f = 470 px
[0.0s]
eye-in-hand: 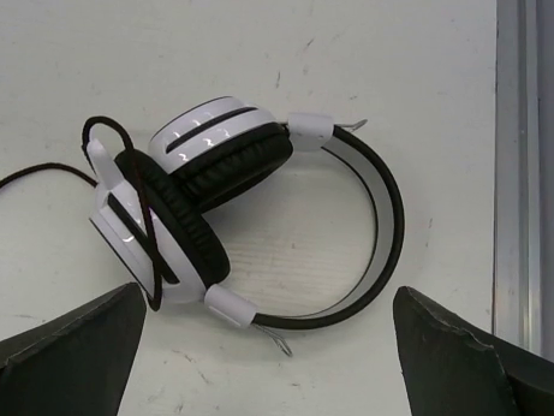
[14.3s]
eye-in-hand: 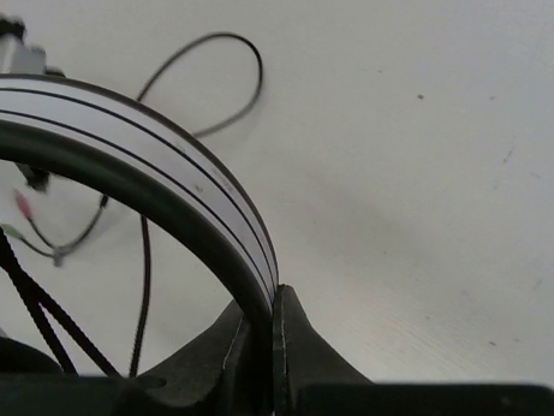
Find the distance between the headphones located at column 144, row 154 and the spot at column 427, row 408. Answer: The headphones located at column 144, row 154 and the spot at column 427, row 408 sit about 79 millimetres from each other.
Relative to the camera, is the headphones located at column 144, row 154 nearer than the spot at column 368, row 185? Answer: yes
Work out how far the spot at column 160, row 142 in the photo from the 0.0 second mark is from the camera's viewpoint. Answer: The spot at column 160, row 142 in the photo from the 0.0 second mark is at a depth of 283 millimetres.
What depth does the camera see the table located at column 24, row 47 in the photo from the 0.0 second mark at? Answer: From the lens, the table located at column 24, row 47 in the photo from the 0.0 second mark is about 385 millimetres away.
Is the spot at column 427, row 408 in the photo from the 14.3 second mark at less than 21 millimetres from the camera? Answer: no
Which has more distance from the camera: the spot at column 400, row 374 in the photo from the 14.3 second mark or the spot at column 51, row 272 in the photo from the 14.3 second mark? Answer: Of the spot at column 51, row 272 in the photo from the 14.3 second mark and the spot at column 400, row 374 in the photo from the 14.3 second mark, the more distant from the viewpoint is the spot at column 51, row 272 in the photo from the 14.3 second mark.
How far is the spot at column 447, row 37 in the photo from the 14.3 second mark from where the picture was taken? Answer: The spot at column 447, row 37 in the photo from the 14.3 second mark lies at roughly 540 millimetres from the camera.
